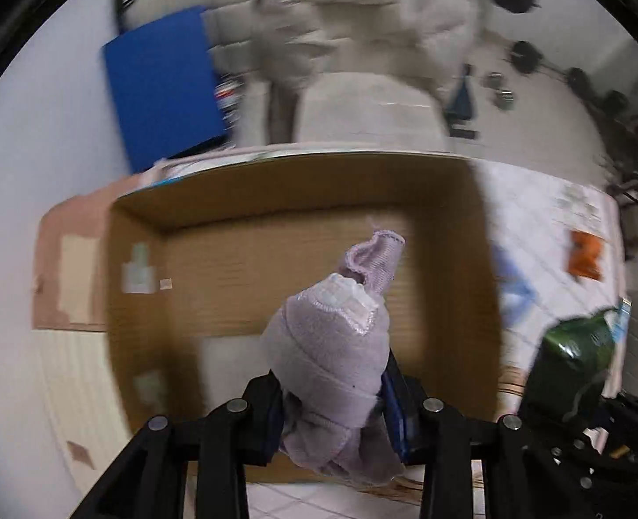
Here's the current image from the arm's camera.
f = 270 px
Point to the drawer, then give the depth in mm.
No drawer in view, so I can't say.
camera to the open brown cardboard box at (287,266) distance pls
In camera coordinates, the open brown cardboard box at (287,266) has a depth of 279 mm.
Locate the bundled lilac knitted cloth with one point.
(335,363)
